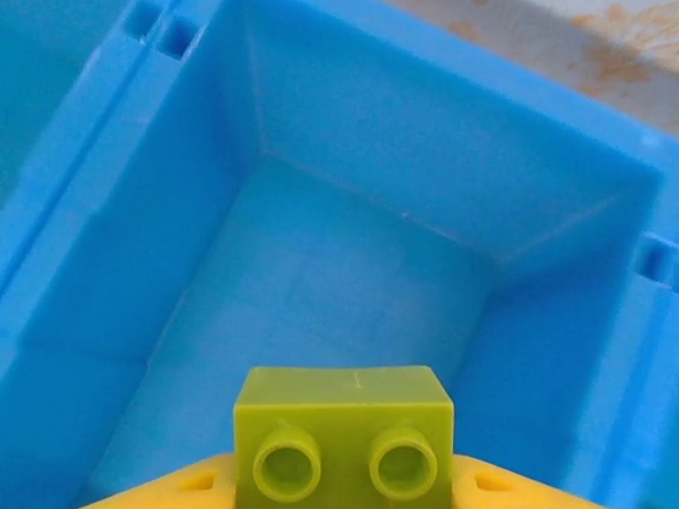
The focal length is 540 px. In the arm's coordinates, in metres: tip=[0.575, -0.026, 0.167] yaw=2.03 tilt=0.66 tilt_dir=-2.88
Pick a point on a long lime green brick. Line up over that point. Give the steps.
Long lime green brick: at (345, 450)
Spot straight below the gripper: (343, 483)
Gap right in the image ≈ -0.002 m
Gap up in the image ≈ 0.008 m
Image right, in the arm's axes = (cos(yaw), sin(yaw)) = (cos(2.03), sin(2.03)) = (-0.443, 0.896)
Image up, in the arm's axes = (-sin(yaw), cos(yaw)) = (-0.896, -0.443)
Move = gap right · image right + gap up · image up = -0.002 · (-0.443, 0.896) + 0.008 · (-0.896, -0.443) = (-0.006, -0.005) m
Goal = tip + move = (0.575, -0.026) + (-0.006, -0.005) = (0.569, -0.031) m
Distance to move = √((-0.006)² + (-0.005)²) = 0.008 m
Lined up already (within 0.02 m)? 0.008 < 0.02, so yes
